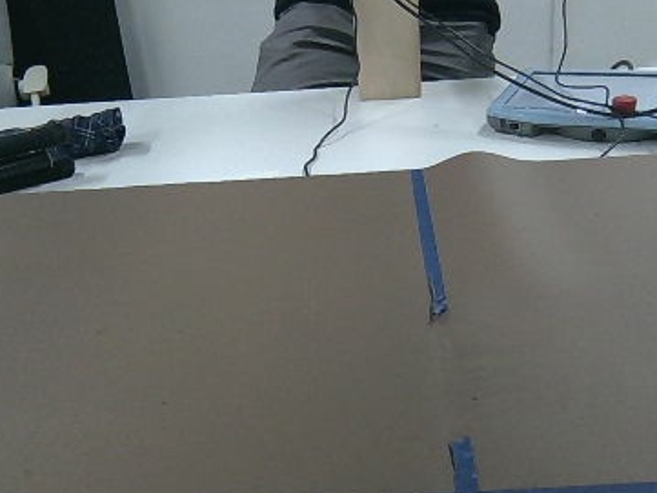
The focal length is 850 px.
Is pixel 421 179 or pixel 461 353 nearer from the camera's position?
pixel 461 353

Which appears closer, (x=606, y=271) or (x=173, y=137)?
(x=606, y=271)

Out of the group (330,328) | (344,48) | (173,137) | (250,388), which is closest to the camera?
(250,388)

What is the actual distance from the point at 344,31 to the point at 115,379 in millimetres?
1147

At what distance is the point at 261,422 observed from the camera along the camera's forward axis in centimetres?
40.1

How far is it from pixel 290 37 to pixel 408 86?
1.032 feet

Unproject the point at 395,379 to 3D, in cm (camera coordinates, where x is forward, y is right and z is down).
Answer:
(42.5, 3.4, 6.7)

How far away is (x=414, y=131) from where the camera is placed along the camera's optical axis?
1136 mm

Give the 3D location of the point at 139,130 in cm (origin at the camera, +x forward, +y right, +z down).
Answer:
(123.7, -26.9, -16.4)

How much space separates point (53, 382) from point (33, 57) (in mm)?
2135

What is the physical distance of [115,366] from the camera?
1.510ft

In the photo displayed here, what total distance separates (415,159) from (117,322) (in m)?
0.59

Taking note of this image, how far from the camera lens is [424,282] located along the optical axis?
0.52 m

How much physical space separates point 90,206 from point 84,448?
325 millimetres

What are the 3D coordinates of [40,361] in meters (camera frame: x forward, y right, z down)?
(0.473, -0.159, 0.064)

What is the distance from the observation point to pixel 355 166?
40.49 inches

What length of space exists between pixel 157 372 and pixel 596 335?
0.772 feet

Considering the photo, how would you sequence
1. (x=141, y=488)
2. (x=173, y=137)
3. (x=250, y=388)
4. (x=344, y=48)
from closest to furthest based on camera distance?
1. (x=141, y=488)
2. (x=250, y=388)
3. (x=173, y=137)
4. (x=344, y=48)

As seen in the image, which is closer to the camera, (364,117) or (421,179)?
(421,179)

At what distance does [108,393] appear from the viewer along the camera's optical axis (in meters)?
0.44

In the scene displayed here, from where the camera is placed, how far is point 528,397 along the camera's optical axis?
0.40 m

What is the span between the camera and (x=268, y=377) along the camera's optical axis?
0.44 metres

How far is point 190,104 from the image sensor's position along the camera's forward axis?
4.431ft
